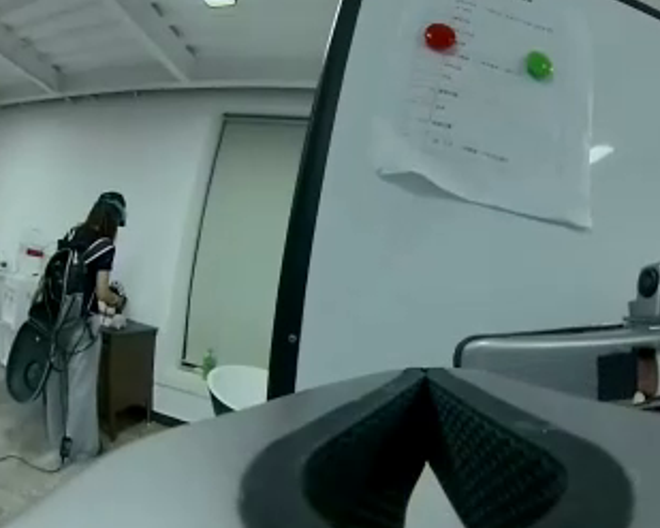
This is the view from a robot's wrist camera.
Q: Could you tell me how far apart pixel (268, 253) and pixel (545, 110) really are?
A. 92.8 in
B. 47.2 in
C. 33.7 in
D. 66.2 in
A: A
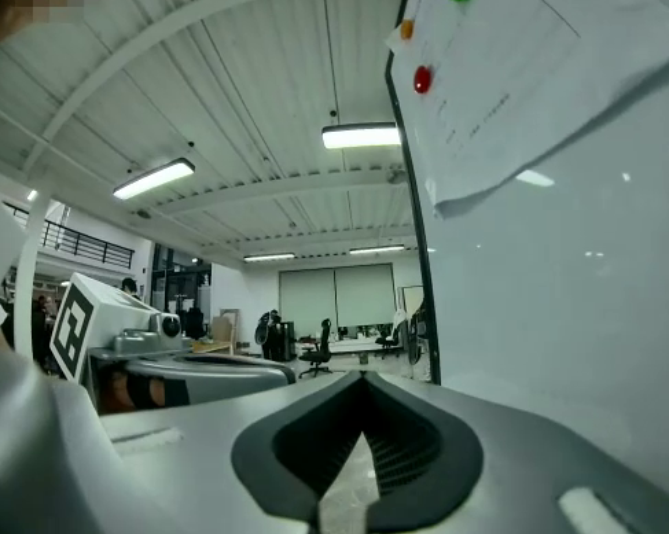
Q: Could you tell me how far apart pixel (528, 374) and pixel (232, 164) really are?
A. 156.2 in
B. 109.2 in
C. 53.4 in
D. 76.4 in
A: B
